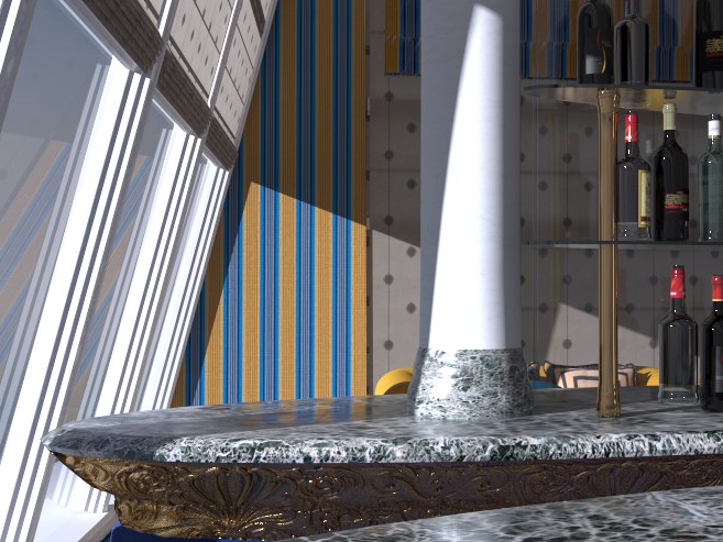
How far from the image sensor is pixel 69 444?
4.96 feet

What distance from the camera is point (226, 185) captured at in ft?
22.9

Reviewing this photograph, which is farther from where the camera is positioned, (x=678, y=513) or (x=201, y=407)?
(x=201, y=407)

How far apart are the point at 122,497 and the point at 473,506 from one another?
55 centimetres

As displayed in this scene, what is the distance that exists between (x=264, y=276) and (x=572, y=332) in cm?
539

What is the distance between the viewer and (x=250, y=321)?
7013 mm

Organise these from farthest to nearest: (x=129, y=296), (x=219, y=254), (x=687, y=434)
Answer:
1. (x=129, y=296)
2. (x=219, y=254)
3. (x=687, y=434)

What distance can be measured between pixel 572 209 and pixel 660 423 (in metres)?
0.43

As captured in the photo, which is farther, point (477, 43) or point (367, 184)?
point (367, 184)

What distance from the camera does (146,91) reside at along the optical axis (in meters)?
4.02

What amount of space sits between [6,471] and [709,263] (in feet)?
23.6

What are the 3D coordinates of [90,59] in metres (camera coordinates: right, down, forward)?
(-6.55, -5.14, 24.53)

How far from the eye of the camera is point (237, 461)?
142 centimetres

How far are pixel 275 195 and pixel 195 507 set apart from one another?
563cm

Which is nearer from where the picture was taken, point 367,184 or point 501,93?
point 501,93

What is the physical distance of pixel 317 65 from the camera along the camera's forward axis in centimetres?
708

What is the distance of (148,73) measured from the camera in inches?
158

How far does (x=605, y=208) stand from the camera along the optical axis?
1.63 m

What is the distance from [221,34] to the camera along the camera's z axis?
5.43 m

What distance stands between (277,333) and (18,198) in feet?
59.9

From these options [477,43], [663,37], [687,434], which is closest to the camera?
[687,434]

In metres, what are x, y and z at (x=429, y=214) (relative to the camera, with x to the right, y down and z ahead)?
(0.12, -0.10, 1.69)

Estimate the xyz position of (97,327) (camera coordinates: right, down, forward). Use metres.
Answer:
(-6.37, 1.37, 24.36)
